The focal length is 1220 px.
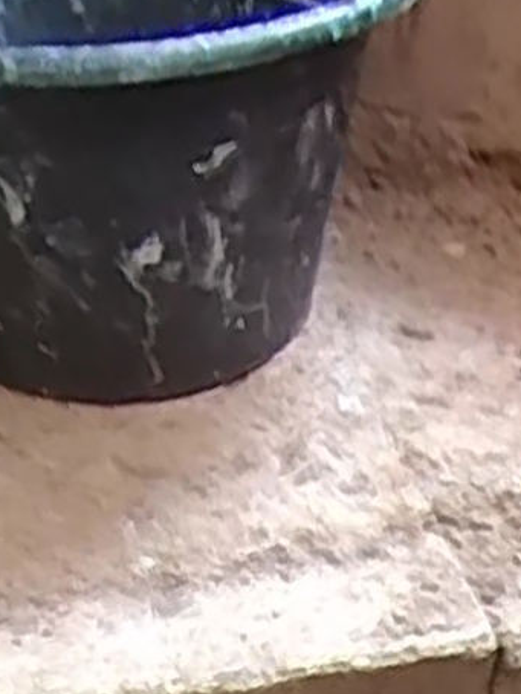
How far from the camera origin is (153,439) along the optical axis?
57.8 cm

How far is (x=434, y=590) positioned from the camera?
1.600 feet

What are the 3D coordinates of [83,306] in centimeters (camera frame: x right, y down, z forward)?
(-8.0, -1.8, 55.8)

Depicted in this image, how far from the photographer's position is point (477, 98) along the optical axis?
2.369ft

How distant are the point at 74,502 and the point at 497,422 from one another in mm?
204

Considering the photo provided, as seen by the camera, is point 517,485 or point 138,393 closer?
point 517,485

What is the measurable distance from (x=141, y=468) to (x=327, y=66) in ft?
0.63

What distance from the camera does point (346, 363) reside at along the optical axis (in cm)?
62.3

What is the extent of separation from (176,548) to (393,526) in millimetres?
95

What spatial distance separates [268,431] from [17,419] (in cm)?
12.4

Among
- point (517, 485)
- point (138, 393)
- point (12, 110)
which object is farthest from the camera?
point (138, 393)

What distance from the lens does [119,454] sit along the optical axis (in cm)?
56.7

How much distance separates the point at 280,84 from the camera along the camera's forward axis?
0.52m

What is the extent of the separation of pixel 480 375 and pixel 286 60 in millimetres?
193

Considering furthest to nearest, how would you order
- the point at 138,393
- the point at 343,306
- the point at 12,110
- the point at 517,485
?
the point at 343,306
the point at 138,393
the point at 517,485
the point at 12,110

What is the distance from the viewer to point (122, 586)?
1.639 ft

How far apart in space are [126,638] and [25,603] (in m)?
0.05

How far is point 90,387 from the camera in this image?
0.59m

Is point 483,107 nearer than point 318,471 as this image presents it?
No

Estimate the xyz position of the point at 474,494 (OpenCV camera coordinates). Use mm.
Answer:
(94, 65, 531)

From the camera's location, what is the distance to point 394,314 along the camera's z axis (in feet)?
2.22

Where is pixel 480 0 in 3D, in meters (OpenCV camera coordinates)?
(0.119, -0.185, 0.696)

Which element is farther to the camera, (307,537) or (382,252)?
(382,252)
